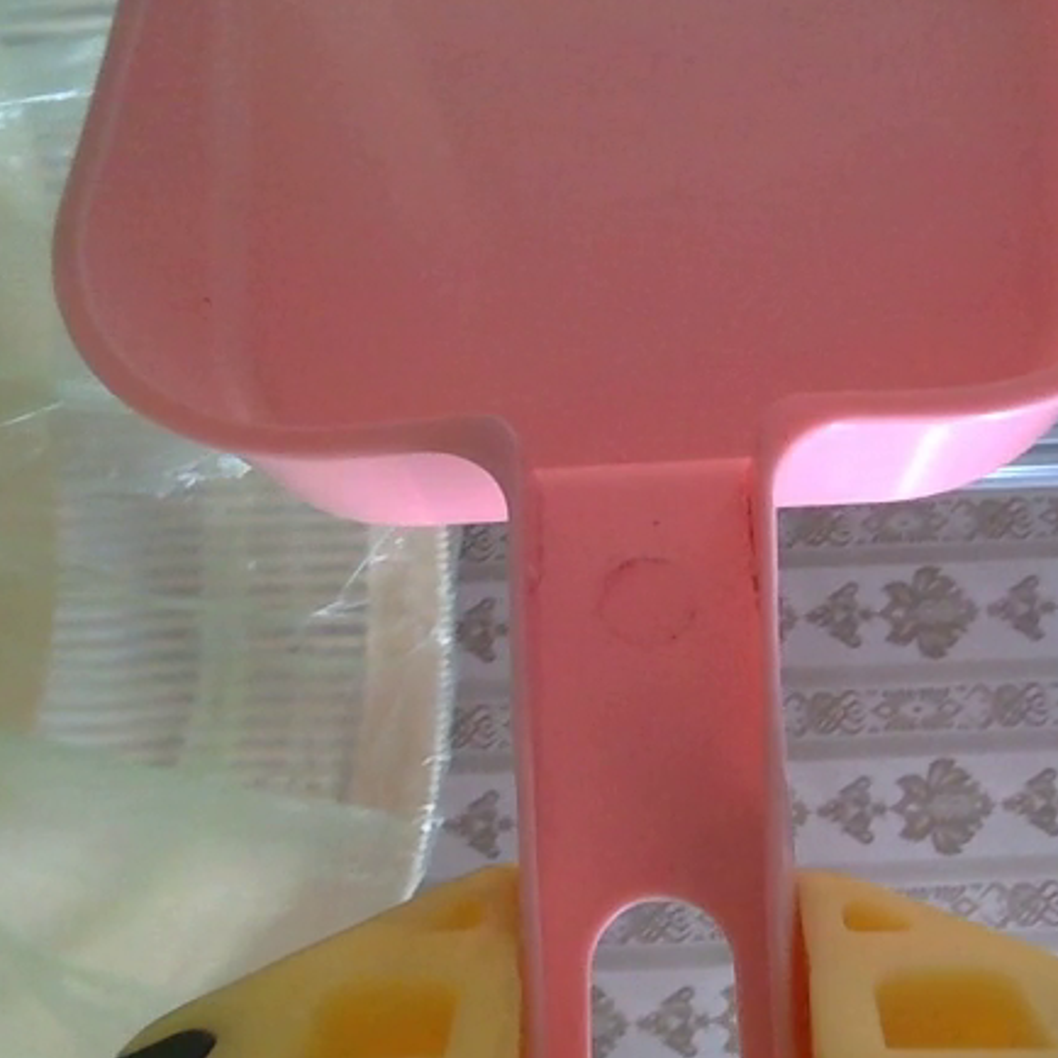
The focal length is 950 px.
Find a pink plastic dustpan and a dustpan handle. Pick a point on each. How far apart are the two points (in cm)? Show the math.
Pink plastic dustpan: at (605, 259), depth ~ 13.5 cm
Dustpan handle: at (649, 776), depth ~ 8.8 cm
Gap across the image ~ 6.4 cm
Depth gap = 13.5 - 8.8 = 4.7 cm
Total distance = sqrt(gap across the image**2 + depth gap**2) = sqrt(6.4**2 + 4.7**2) = 7.9 cm
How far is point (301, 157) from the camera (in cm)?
13.9
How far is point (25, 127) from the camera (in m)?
0.226
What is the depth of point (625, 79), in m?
0.138
